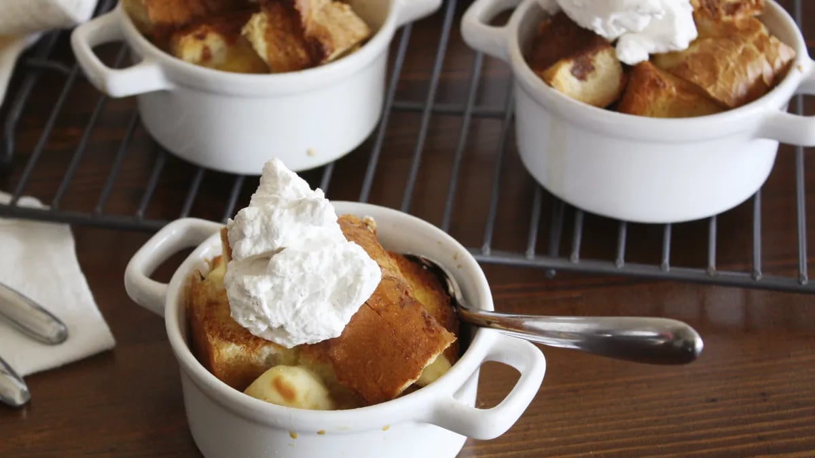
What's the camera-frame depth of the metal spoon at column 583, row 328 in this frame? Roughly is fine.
56 cm
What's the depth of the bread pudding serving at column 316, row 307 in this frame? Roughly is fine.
54 cm
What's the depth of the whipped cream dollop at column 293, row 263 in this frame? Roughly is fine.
53 cm
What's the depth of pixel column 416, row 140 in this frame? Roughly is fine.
77 cm
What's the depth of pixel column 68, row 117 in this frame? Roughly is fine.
78 cm
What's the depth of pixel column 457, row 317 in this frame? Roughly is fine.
59 cm
